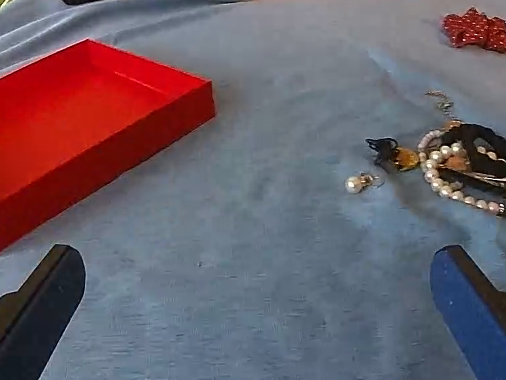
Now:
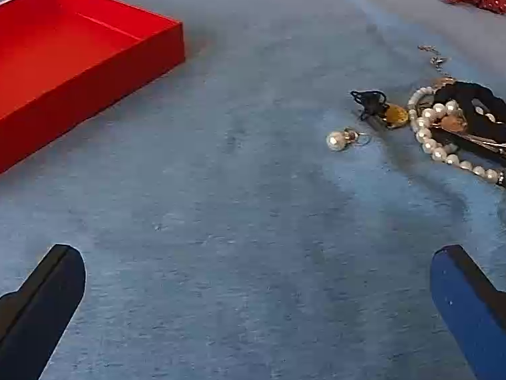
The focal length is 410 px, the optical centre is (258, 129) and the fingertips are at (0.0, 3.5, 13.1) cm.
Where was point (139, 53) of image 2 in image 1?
[172, 110]
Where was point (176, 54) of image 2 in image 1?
[206, 110]
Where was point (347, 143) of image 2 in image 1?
[363, 186]
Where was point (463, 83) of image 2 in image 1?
[467, 124]
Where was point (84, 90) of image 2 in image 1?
[122, 144]
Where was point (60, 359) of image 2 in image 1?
[112, 377]
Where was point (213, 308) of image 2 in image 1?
[247, 331]
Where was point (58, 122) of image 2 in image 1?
[100, 173]
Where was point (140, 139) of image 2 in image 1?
[176, 188]
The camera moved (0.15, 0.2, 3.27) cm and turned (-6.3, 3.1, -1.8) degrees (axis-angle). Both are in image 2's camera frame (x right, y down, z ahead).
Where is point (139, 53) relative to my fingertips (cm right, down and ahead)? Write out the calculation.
Match in image 1: (172, 110)
Lens distortion: too large to triangulate
Estimated depth ≈ 29.4 cm
Right of the camera ≈ -8.9 cm
Down from the camera ≈ -5.7 cm
Offset = (right, down, depth) - fingertips = (-8.9, -5.7, 29.4) - (0.0, 3.5, 13.1) = (-8.9, -9.2, 16.3) cm
Would the fingertips close on that exact spot? no
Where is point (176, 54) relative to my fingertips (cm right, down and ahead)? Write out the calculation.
Match in image 1: (206, 110)
Lens distortion: small
With the camera's turn undone = (206, 110) rotated by (6.3, -3.1, 1.8) degrees = (184, 62)
Shift in x = 184 - 176 = 8 px, too small to triangulate
Estimated depth ≈ 32.7 cm
Right of the camera ≈ -6.7 cm
Down from the camera ≈ -6.1 cm
Offset = (right, down, depth) - fingertips = (-6.7, -6.1, 32.7) - (0.0, 3.5, 13.1) = (-6.7, -9.6, 19.6) cm
Would the fingertips close on that exact spot? no
